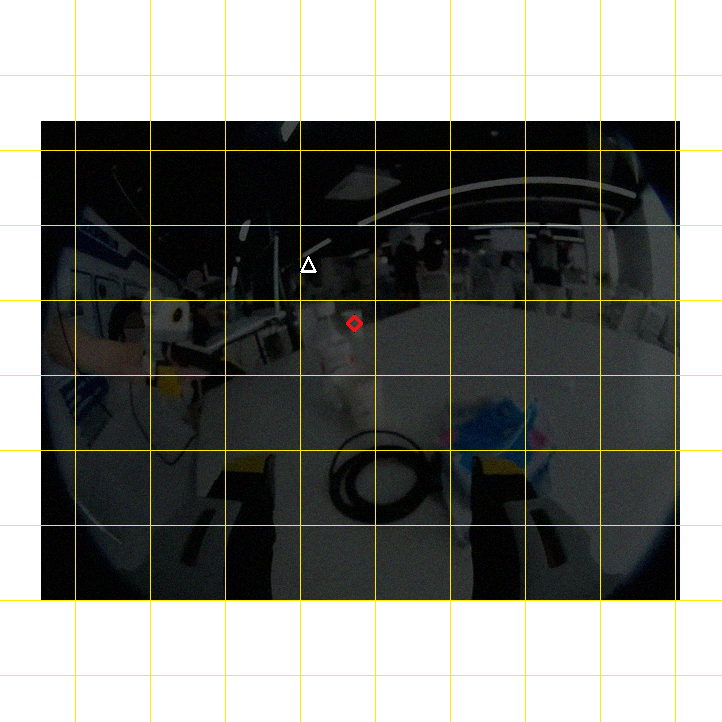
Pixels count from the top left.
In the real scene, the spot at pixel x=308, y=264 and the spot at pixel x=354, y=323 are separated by 444.6 cm, point to point.
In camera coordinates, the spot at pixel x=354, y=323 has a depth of 73.5 cm.
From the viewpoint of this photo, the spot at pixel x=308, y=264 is 434.5 cm away.
